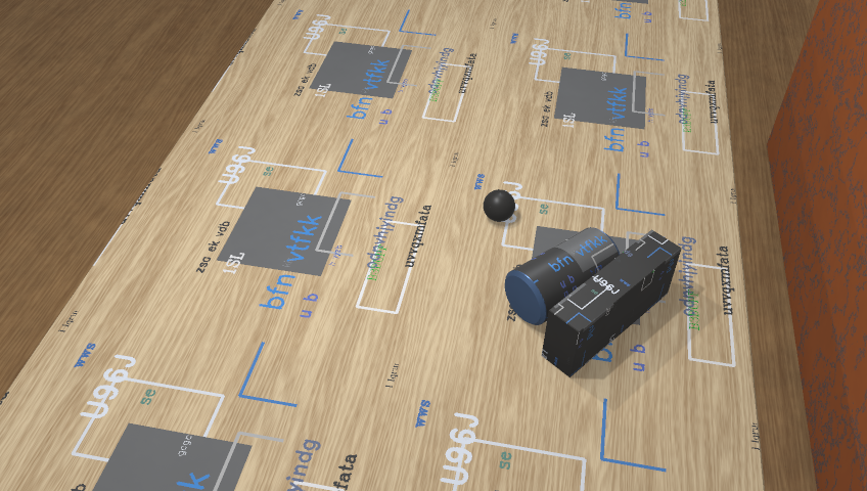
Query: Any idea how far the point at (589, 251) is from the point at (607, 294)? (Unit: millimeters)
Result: About 73 millimeters.
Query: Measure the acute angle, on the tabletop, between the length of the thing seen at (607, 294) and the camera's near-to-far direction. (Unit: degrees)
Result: About 46°.
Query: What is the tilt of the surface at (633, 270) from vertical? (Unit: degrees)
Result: About 90°.
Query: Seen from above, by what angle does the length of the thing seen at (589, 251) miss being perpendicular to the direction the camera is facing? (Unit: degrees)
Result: About 37°.
